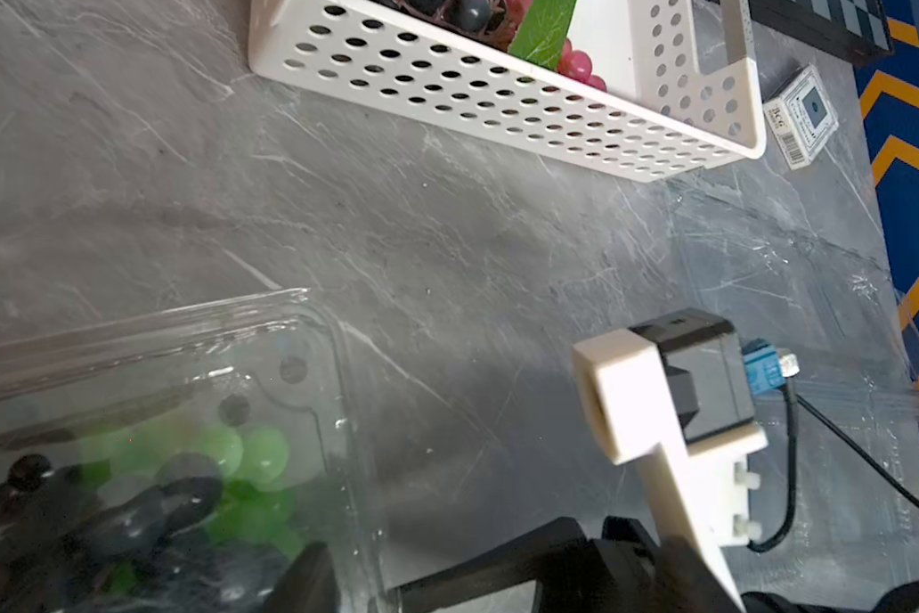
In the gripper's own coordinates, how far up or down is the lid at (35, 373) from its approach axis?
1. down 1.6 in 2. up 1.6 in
1
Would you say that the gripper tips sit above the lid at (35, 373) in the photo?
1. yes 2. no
2
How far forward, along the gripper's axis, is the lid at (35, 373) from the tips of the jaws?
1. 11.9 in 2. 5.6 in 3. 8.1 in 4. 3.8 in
4
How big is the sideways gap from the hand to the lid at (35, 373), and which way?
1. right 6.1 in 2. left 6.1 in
2
